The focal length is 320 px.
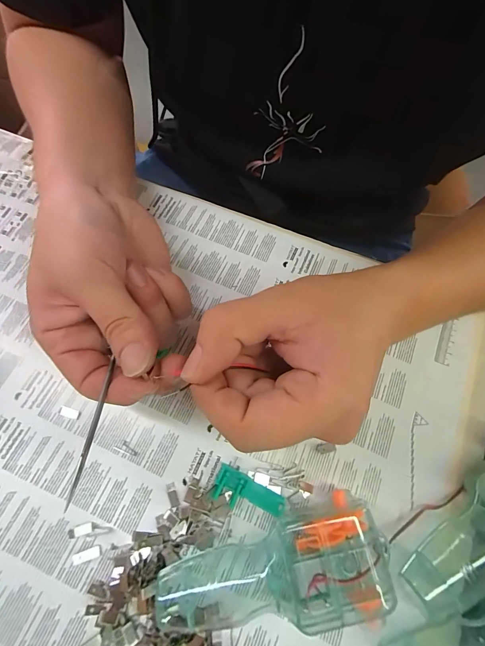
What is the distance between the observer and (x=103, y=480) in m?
0.20

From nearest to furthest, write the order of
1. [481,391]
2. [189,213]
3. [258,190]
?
[481,391] → [189,213] → [258,190]

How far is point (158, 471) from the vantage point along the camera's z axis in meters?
0.20

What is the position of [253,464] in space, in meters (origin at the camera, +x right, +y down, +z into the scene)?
(0.007, 0.091, 0.205)

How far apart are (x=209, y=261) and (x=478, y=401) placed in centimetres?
22.4

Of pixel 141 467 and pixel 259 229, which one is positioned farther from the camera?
pixel 259 229

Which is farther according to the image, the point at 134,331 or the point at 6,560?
the point at 6,560

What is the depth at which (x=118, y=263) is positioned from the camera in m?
0.16

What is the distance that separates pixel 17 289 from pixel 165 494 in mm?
189

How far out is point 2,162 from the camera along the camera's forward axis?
0.955 feet

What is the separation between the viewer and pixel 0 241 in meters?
0.26

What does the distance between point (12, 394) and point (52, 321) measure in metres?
0.09

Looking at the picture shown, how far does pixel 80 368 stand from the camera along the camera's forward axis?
0.17 metres

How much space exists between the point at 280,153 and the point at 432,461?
27.4cm

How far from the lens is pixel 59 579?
7.16 inches

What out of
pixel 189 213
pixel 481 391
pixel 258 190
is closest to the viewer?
pixel 481 391

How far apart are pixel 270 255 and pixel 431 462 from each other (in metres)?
0.19

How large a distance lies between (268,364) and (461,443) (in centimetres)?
15.2

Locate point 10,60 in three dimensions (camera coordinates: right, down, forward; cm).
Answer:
(-19.2, -21.8, 26.3)

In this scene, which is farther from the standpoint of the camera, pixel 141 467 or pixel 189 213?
pixel 189 213

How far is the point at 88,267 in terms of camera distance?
15.2 cm

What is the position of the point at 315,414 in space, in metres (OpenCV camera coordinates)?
(0.029, 0.036, 0.124)

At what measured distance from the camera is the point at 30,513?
7.55 inches
